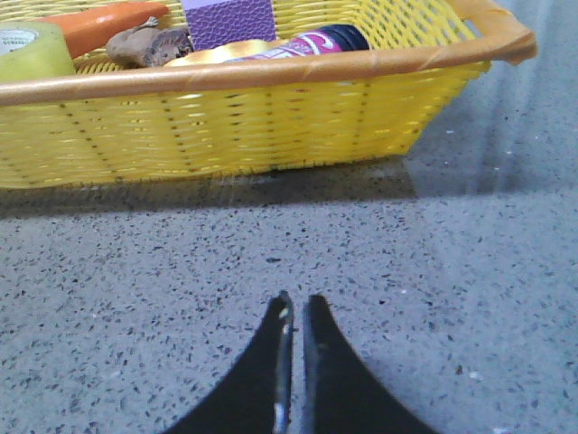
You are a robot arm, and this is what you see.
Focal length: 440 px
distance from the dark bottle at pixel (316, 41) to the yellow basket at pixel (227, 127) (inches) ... 3
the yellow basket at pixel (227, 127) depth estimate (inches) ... 8
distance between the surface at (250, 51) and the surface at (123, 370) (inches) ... 7
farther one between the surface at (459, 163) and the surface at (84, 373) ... surface at (459, 163)
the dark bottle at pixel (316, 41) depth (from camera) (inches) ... 9
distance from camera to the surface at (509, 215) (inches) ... 8
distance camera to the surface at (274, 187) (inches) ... 9
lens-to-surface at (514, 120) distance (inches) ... 11
